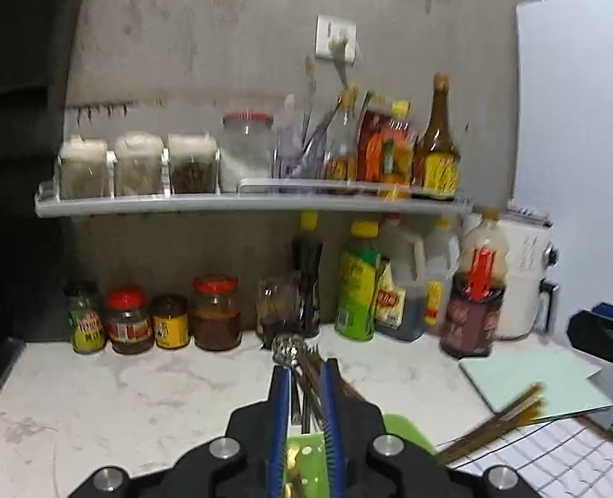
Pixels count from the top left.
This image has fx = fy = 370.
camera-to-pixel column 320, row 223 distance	0.725m.
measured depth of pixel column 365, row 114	0.694m.
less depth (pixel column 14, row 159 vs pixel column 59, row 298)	Pixel column 14, row 159.
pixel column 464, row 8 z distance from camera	0.756m.
